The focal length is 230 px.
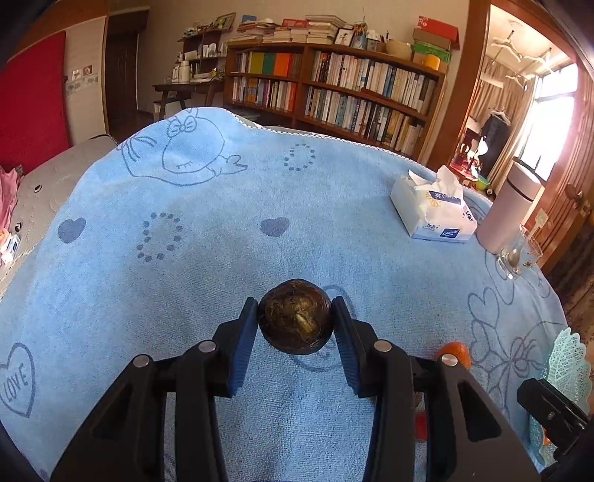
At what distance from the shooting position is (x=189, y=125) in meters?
0.263

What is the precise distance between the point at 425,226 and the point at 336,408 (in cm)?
23.6

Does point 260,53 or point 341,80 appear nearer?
point 341,80

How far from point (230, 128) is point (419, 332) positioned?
0.403 metres

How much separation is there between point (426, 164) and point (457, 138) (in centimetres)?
27.7

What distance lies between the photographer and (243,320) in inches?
3.71

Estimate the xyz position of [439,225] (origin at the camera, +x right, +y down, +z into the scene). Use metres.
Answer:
(0.191, -0.026, 0.258)

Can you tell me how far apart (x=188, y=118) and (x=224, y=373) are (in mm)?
318

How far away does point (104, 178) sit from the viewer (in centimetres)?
19.9

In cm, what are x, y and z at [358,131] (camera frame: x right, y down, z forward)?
(37.5, -67.4, 120.0)

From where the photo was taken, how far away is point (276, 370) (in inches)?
5.90

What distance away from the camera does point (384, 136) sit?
112.0cm

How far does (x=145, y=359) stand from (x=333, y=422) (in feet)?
0.443

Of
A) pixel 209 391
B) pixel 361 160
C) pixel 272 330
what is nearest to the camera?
pixel 209 391

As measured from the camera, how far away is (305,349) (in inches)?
4.31

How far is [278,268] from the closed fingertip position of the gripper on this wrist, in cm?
8.4

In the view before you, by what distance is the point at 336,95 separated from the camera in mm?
1151

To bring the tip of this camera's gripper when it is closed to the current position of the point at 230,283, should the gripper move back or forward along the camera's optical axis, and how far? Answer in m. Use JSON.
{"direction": "forward", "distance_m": 0.063}

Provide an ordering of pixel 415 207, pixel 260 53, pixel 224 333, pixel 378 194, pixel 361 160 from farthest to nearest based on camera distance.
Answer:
pixel 260 53, pixel 361 160, pixel 378 194, pixel 415 207, pixel 224 333

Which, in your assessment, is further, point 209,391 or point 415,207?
point 415,207

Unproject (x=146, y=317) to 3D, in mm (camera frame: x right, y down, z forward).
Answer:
(-122, 60, 154)

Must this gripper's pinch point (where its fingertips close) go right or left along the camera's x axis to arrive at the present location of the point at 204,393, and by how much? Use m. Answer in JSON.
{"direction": "left", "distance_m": 0.026}

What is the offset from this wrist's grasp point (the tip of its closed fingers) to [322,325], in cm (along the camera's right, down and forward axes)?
(1.4, 0.6, -2.0)

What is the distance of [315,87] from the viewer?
1.199m

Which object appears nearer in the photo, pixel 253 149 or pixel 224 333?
pixel 224 333

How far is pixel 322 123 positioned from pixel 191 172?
4.076 feet

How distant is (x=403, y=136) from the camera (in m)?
1.029
